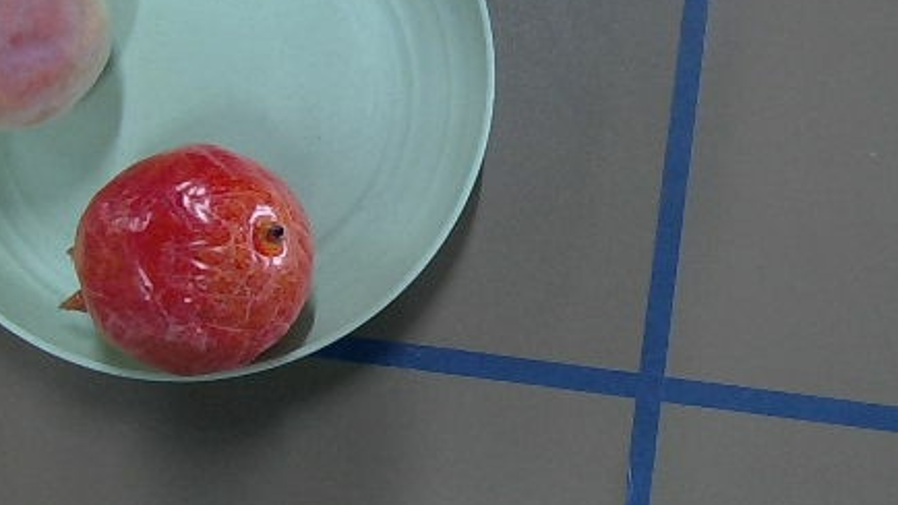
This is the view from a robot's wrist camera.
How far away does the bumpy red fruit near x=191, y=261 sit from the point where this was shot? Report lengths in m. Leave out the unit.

0.307

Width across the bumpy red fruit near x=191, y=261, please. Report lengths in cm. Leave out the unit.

7.8

